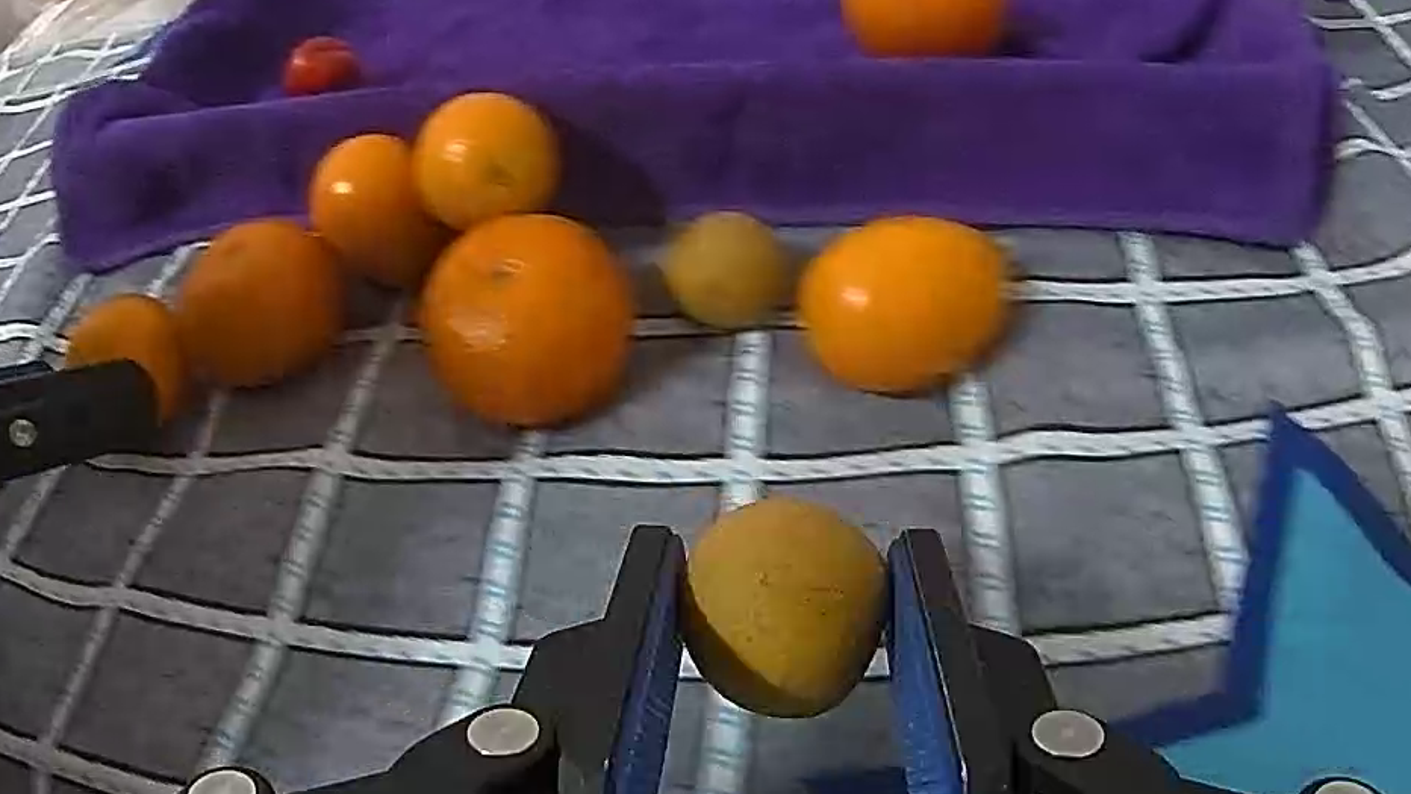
Prompt: The dull yellow-green fruit at <788, 584> vs the orange at <906, 303>: which is smaller in real life?
a) the orange
b) the dull yellow-green fruit
Response: b) the dull yellow-green fruit

Prompt: If the dull yellow-green fruit at <788, 584> stays put, does the orange at <906, 303> need a nudge closer to the camera or farther from the camera to meet it?
a) closer
b) farther
Response: a) closer

Prompt: With the orange at <906, 303> as the reference, is the dull yellow-green fruit at <788, 584> down or up on screen?
a) up
b) down
Response: b) down

